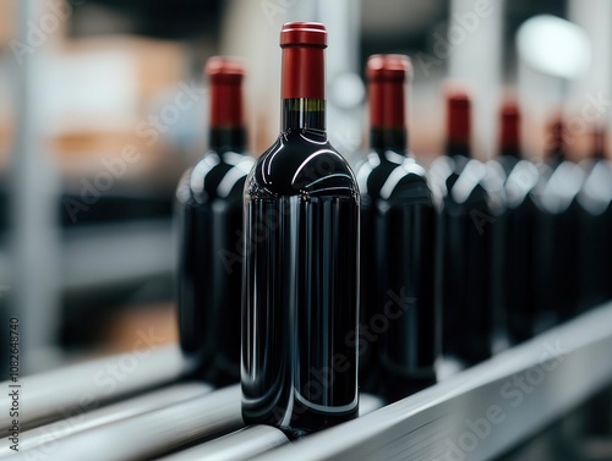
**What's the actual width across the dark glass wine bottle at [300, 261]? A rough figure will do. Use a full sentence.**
A gripper closing on the dark glass wine bottle at [300, 261] needs an opening of about 80 mm.

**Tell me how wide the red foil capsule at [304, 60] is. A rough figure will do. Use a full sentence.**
The real width of the red foil capsule at [304, 60] is roughly 29 mm.

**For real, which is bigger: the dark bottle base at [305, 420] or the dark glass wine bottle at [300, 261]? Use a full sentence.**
Out of the dark bottle base at [305, 420] and the dark glass wine bottle at [300, 261], the one that is bigger in person is the dark glass wine bottle.

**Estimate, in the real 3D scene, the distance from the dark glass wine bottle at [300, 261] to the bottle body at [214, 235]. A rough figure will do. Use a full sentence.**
The estimated distance from the bottle body at [214, 235] to the dark glass wine bottle at [300, 261] is 150 mm.

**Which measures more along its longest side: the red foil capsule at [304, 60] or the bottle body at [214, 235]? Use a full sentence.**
When the red foil capsule at [304, 60] is compared to the bottle body at [214, 235], the one with the greater longest dimension is the bottle body.

